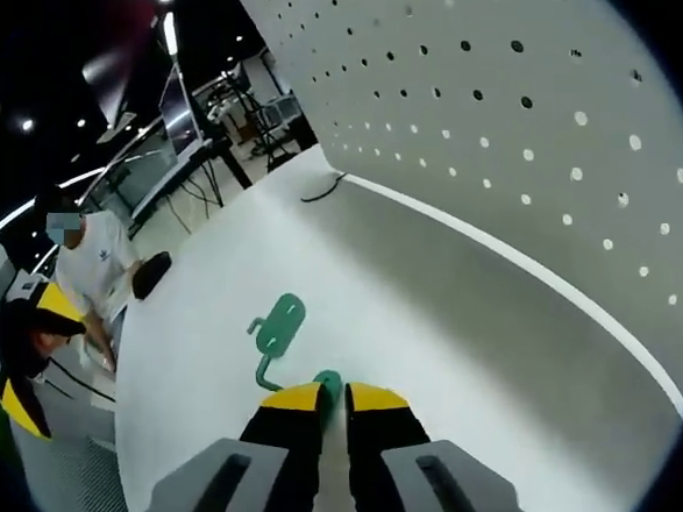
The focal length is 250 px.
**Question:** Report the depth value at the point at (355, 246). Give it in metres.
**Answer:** 0.199

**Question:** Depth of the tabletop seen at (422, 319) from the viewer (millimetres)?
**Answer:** 133

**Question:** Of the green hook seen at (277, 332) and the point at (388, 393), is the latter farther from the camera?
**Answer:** no

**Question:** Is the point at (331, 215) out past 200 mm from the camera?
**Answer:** yes

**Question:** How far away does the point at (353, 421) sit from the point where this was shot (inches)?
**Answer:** 2.8

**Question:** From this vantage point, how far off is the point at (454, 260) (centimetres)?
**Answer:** 15.2

